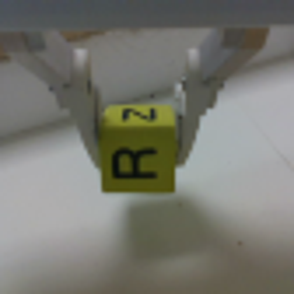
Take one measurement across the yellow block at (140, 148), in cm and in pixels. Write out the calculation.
True span ~ 3.5 cm
Edge pixels: (99, 148), (173, 148)
Span in pixels = 173 - 99 = 74 px
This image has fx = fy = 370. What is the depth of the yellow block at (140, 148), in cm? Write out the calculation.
Distance from the camera = focal length * true span / span in pixels = 370 * 3.5 / 74 = 17.5 cm
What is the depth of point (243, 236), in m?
0.19
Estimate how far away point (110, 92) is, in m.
0.28
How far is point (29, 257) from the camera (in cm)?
20.2
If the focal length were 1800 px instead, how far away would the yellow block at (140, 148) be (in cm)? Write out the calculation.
Distance from the camera = focal length * true span / span in pixels = 1800 * 3.5 / 74 = 85.1 cm
